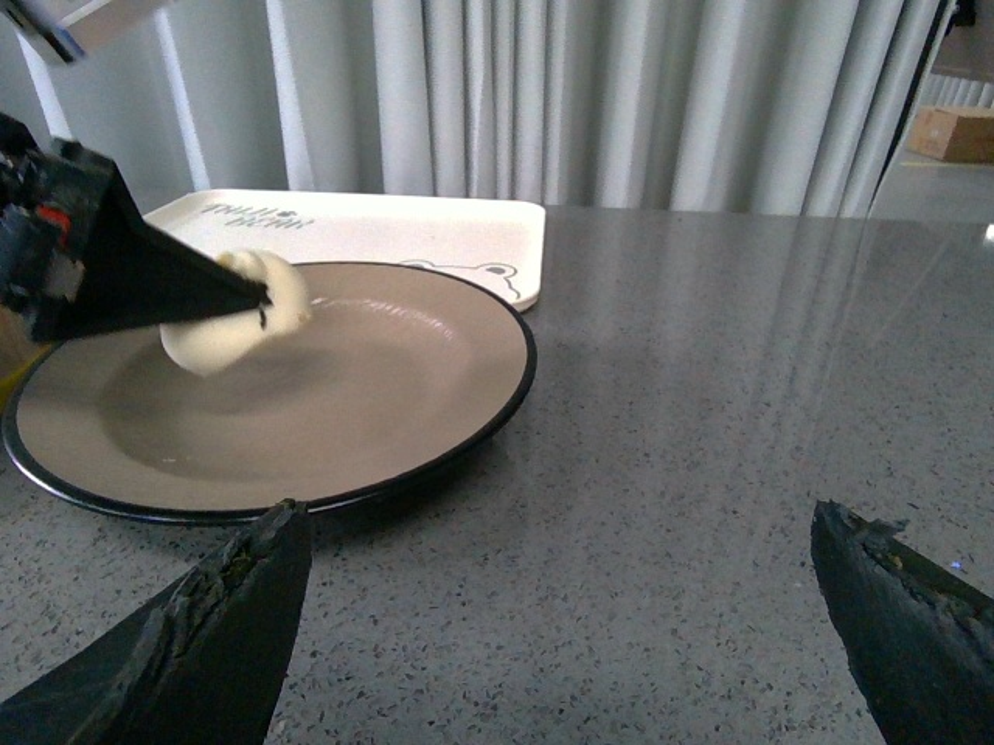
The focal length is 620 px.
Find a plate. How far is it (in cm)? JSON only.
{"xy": [389, 404], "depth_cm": 30.6}
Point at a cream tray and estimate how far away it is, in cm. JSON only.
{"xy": [373, 224], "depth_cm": 63.1}
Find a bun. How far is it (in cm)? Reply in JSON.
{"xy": [218, 334], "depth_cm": 26.8}
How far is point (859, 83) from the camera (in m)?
0.613
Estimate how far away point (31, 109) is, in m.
0.706
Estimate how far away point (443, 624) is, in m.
0.216
